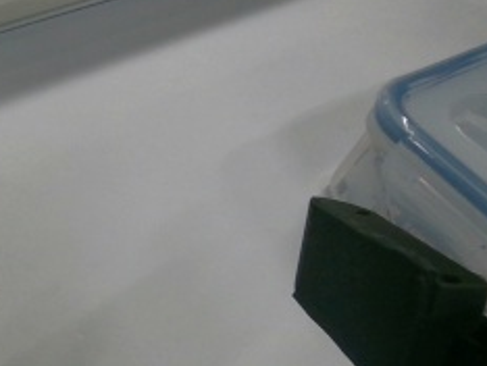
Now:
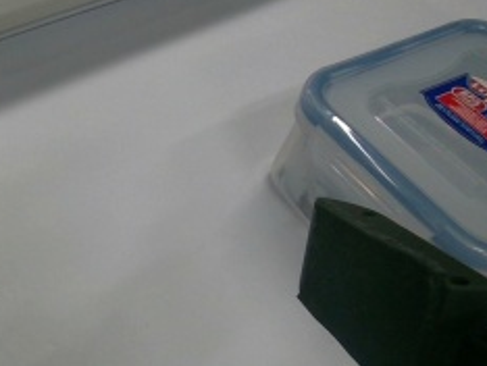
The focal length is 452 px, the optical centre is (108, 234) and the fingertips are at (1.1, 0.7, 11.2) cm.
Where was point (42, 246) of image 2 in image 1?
[55, 244]
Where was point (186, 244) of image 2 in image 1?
[222, 251]
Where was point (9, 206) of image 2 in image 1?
[24, 201]
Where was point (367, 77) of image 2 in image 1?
[447, 88]
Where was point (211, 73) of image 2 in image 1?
[264, 79]
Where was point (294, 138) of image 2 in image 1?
[360, 151]
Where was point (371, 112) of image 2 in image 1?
[456, 127]
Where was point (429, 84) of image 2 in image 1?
out of view
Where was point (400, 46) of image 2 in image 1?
[477, 54]
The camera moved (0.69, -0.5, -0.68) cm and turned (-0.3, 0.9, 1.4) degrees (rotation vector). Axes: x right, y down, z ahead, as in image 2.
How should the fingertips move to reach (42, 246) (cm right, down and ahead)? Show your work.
Same point in image 1: (55, 244)
Lens distortion: small
Without the rotation = (55, 244) rotated by (0.3, -0.9, -1.4) degrees = (48, 243)
Parallax in x = 48 - 42 = 6 px, too small to triangulate
Estimated depth ≈ 17.1 cm
Right of the camera = (x - centre x) · depth / focal length = (42 - 108) · 17.1 / 452 = -2.5 cm
Down from the camera = (y - centre y) · depth / focal length = (246 - 234) · 17.1 / 452 = 0.5 cm
From the fingertips = (right, down, depth) - fingertips = (-2.5, 0.5, 17.1) - (1.1, 0.7, 11.2) = (-3.6, -0.2, 5.9) cm
Between the fingers? no
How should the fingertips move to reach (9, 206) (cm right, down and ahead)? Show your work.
Same point in image 1: (24, 201)
Lens distortion: small
Without the rotation = (24, 201) rotated by (0.3, -0.9, -1.4) degrees = (16, 201)
Parallax in x = 16 - 9 = 7 px, too small to triangulate
Estimated depth ≈ 17.9 cm
Right of the camera = (x - centre x) · depth / focal length = (9 - 108) · 17.9 / 452 = -3.9 cm
Down from the camera = (y - centre y) · depth / focal length = (206 - 234) · 17.9 / 452 = -1.1 cm
From the fingertips = (right, down, depth) - fingertips = (-3.9, -1.1, 17.9) - (1.1, 0.7, 11.2) = (-5.0, -1.8, 6.7) cm
Between the fingers? no
